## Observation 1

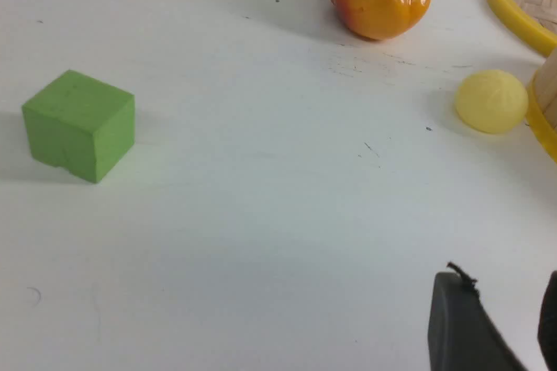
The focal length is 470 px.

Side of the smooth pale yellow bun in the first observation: right.
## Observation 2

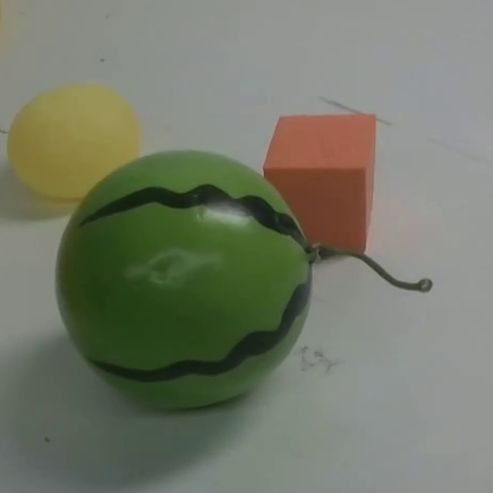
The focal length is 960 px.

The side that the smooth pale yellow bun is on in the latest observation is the left.
